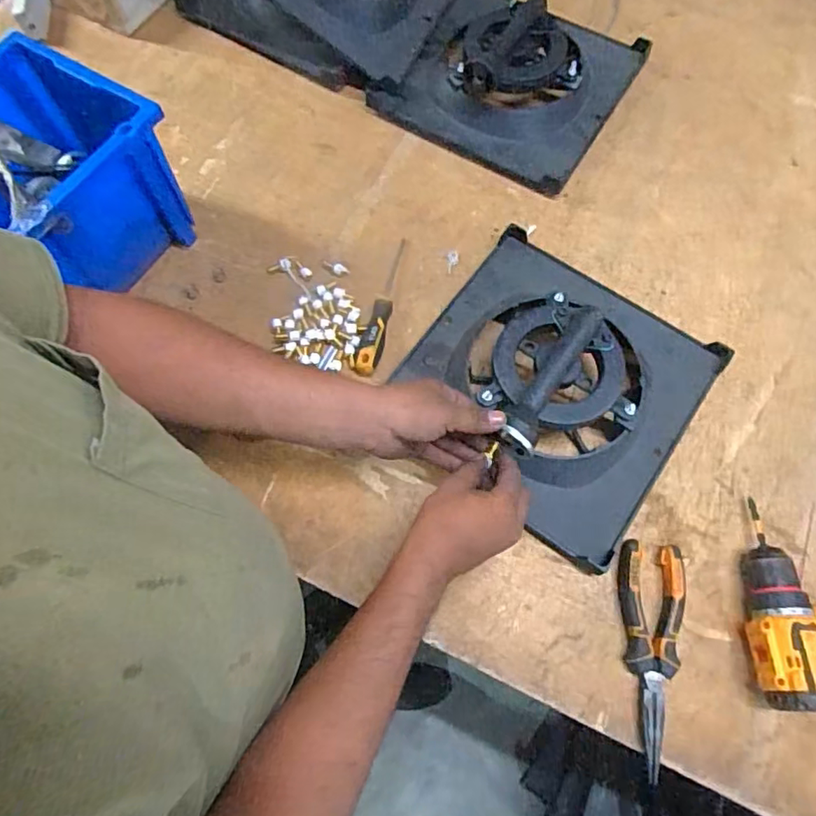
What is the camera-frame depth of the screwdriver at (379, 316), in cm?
67.1
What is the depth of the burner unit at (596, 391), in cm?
59.7
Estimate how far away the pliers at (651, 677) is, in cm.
54.0
